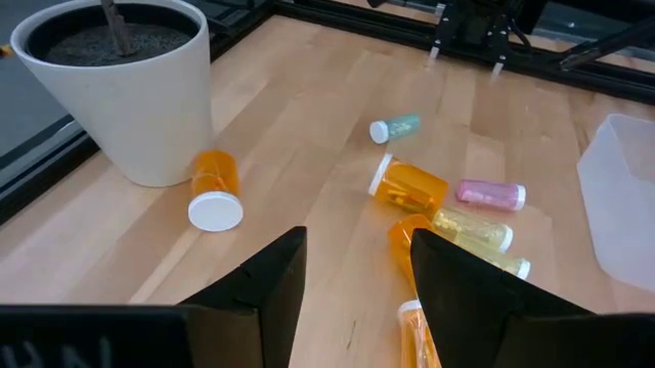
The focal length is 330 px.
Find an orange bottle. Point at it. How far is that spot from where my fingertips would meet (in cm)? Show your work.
Where the fingertips would meet: at (361, 245), depth: about 11.0 cm
Orange bottle: at (215, 205), depth: about 28.1 cm
Forward = object depth - fingertip depth = 28.1 - 11.0 = 17.1 cm
Right of the fingertips: about -10.8 cm
Down from the fingertips: about -0.4 cm
Distance = sqrt(forward^2 + right^2 + down^2) = sqrt(17.1^2 + (-10.8)^2 + (-0.4)^2) = 20.2 cm
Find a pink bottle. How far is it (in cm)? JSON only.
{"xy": [501, 195], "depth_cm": 33.8}
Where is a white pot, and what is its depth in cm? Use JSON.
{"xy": [137, 102], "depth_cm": 24.7}
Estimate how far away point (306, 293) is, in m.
0.271
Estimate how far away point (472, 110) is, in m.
0.473
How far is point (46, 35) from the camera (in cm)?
26.0
